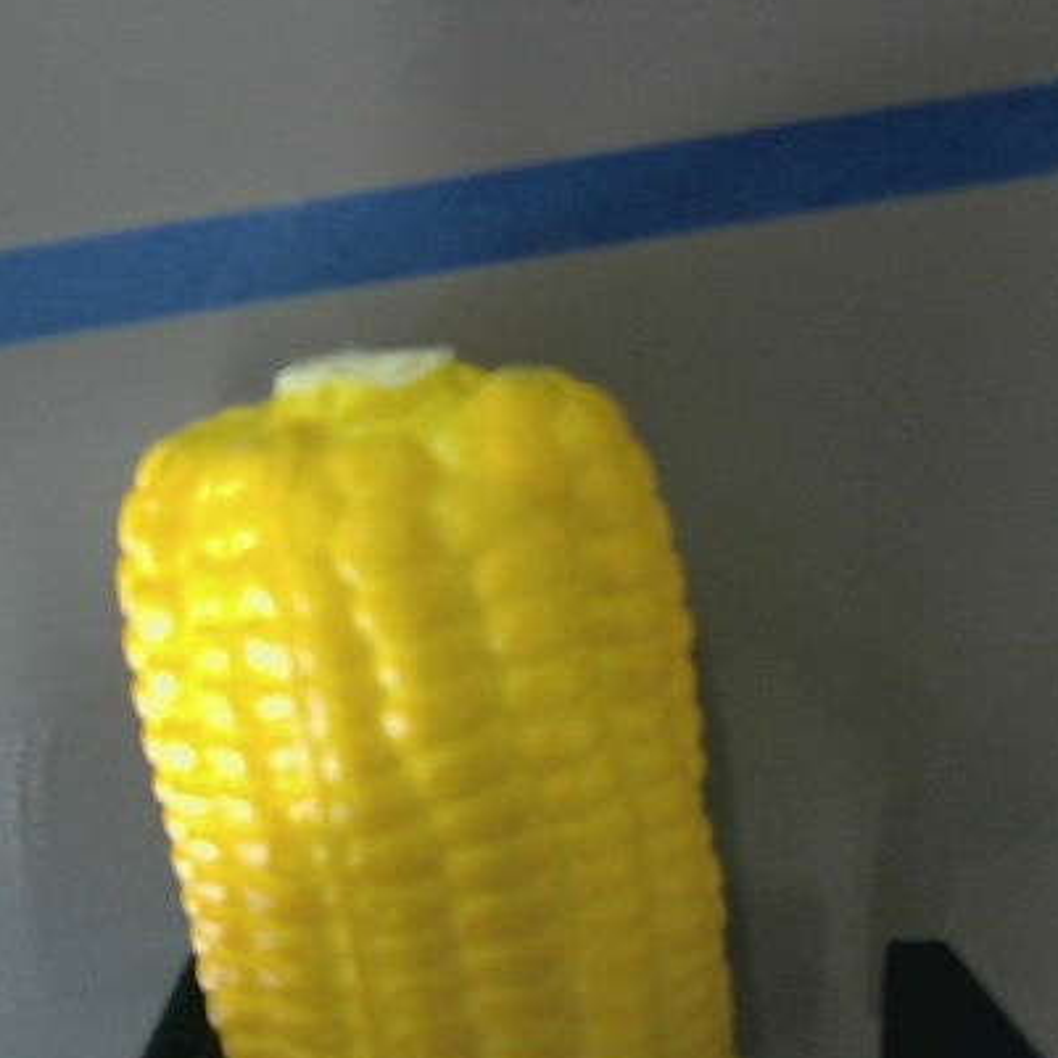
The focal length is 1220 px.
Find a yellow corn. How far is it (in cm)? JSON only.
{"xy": [410, 634], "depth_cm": 10.1}
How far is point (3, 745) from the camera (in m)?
0.14
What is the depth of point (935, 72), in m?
0.13
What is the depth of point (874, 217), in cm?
13.4
